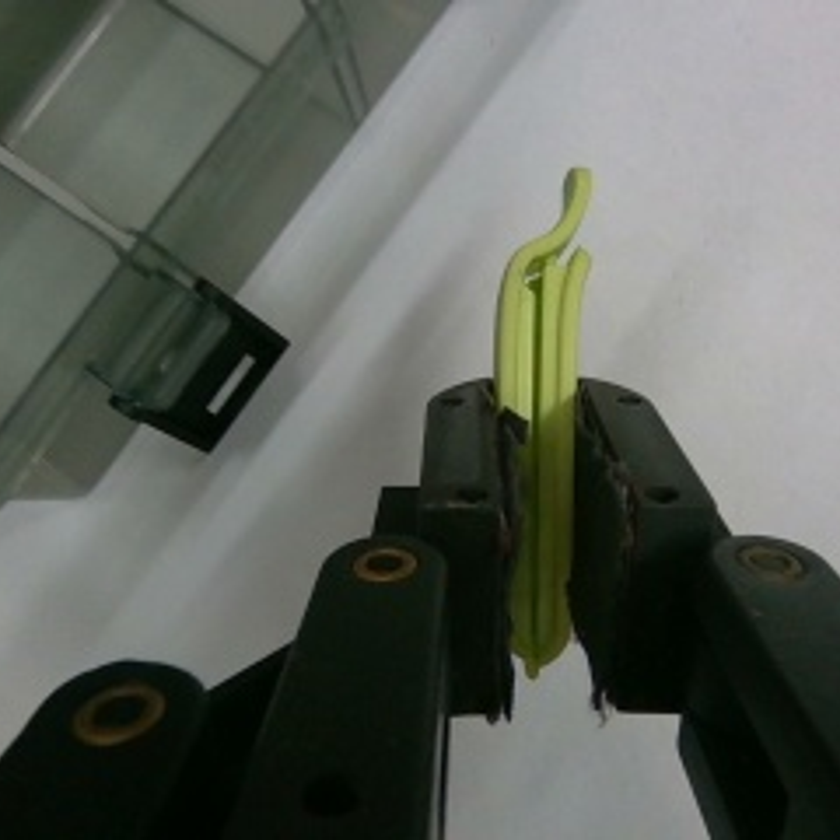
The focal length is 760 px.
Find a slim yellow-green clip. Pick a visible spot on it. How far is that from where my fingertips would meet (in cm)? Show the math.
Where the fingertips would meet: at (527, 471), depth ≈ 11.4 cm
Slim yellow-green clip: at (537, 351), depth ≈ 8.9 cm
Forward = object depth - fingertip depth = 8.9 - 11.4 = -2.5 cm
Right of the fingertips ≈ -0.1 cm
Down from the fingertips ≈ -1.6 cm
Total distance = √(forward² + right² + down²) = √((-2.5)² + (-0.1)² + (-1.6)²) = 3.0 cm
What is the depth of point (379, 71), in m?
0.150
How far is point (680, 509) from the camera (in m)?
0.073
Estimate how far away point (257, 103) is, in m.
0.118
